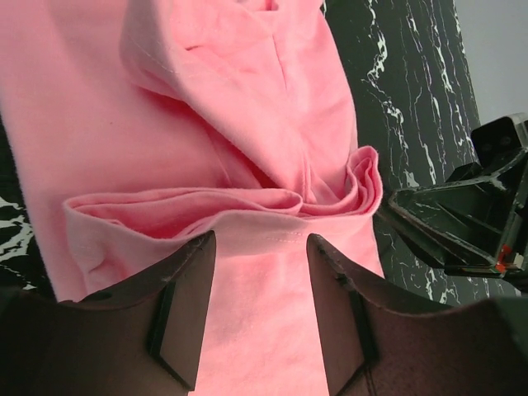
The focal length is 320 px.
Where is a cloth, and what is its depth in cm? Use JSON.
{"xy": [166, 121], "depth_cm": 15.8}
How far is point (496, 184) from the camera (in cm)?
23.5
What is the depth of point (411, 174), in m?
0.34
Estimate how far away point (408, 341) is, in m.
0.06
